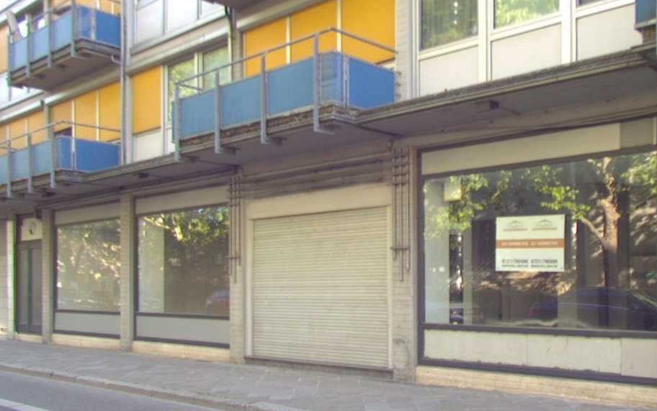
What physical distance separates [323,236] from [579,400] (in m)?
5.05

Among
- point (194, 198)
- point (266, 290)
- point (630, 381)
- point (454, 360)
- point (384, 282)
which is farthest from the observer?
point (194, 198)

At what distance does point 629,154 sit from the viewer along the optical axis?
8.36 metres

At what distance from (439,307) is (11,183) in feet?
37.2

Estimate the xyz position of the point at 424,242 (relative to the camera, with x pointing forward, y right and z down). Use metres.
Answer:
(10.39, 1.42, 0.53)

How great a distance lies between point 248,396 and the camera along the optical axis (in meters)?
9.74

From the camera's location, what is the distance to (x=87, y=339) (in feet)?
56.8

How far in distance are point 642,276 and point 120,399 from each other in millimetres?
11917

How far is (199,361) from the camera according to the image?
1395 centimetres

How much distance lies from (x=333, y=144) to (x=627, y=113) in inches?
178

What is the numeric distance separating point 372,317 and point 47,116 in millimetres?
12268

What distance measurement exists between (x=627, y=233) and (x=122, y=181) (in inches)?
435

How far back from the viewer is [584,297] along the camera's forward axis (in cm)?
1405

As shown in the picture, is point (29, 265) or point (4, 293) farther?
point (4, 293)

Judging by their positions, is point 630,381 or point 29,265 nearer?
point 630,381

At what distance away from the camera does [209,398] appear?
989 cm

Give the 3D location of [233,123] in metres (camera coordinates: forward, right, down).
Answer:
(11.31, -1.43, -1.20)

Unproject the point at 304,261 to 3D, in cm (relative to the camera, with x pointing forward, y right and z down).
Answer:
(1216, -40, 92)

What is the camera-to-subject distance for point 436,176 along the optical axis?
10.2 metres

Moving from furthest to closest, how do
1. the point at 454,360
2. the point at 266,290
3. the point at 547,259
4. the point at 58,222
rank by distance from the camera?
the point at 58,222, the point at 266,290, the point at 454,360, the point at 547,259

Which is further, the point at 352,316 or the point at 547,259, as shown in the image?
the point at 352,316

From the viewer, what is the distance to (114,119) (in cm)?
1696

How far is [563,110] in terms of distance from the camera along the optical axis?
884cm
